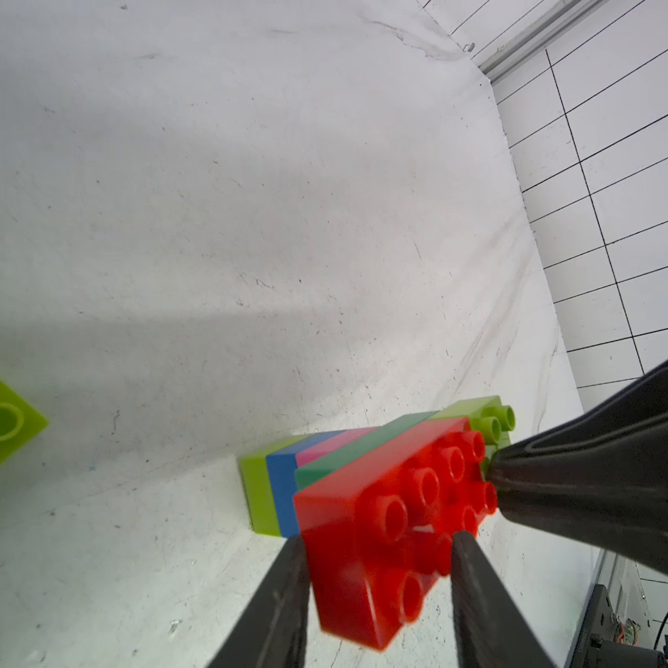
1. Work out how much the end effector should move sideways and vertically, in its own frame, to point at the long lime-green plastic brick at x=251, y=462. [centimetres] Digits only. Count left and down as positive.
+5.1, +2.8
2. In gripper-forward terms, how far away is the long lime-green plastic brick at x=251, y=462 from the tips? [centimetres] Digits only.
5.6
